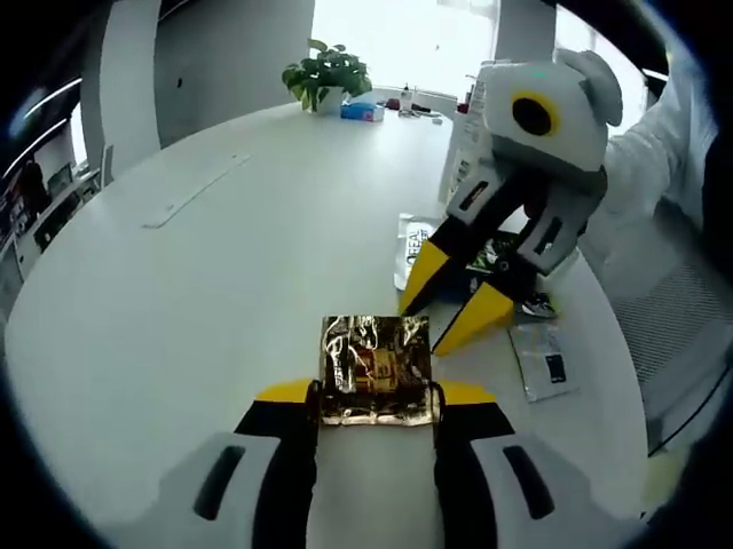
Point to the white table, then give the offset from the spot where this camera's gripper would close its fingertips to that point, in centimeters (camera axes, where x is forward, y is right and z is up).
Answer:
(206,297), offset (2.9, -12.3, 3.2)

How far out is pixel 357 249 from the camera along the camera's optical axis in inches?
8.19

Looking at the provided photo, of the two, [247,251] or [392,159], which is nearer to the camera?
[247,251]

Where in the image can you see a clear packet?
[541, 360]

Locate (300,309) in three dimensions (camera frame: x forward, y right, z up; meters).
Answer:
(0.158, -0.048, -0.024)

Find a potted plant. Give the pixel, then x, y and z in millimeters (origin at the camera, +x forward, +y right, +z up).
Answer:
[326, 71], at (667, -169, 769)

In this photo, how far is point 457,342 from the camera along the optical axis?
0.397 ft

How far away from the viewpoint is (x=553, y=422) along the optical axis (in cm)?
10.5

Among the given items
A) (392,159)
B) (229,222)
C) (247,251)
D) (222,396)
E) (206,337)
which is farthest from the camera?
(392,159)

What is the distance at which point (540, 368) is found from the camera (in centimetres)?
13.5

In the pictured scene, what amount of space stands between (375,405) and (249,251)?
16.3 centimetres

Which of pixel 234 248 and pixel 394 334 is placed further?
pixel 234 248

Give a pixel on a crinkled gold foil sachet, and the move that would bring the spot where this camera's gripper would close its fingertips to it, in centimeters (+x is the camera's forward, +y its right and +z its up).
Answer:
(376,368), offset (0.1, 0.5, -0.1)

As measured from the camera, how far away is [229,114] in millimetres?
1922

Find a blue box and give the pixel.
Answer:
(362, 111)

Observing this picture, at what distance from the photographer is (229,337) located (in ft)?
0.441

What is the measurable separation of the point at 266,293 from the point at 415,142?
1.777ft

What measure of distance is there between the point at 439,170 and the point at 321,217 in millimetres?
260

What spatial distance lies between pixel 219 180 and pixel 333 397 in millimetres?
363

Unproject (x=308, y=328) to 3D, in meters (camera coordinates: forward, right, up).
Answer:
(0.149, -0.040, -0.035)

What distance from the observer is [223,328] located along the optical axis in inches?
5.45

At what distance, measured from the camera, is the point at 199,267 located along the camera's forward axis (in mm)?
175
